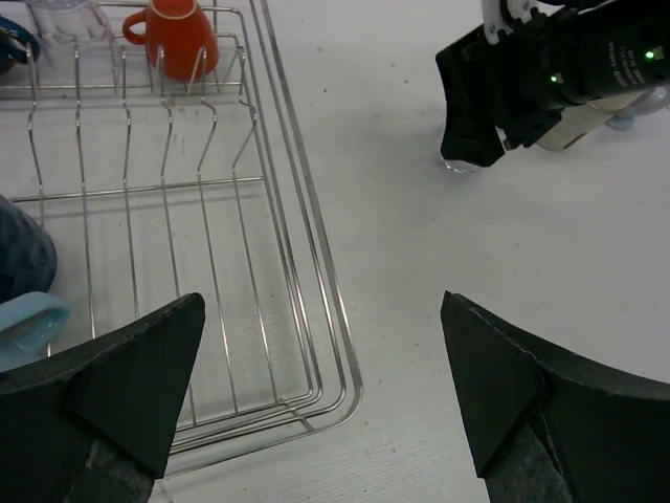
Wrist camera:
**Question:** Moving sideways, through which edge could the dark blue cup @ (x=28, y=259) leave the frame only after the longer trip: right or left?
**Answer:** right

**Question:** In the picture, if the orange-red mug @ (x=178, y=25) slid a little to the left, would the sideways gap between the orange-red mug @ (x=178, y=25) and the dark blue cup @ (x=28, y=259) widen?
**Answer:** no

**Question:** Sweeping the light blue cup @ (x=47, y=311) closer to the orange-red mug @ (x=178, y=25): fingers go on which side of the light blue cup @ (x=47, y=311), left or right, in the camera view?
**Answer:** left

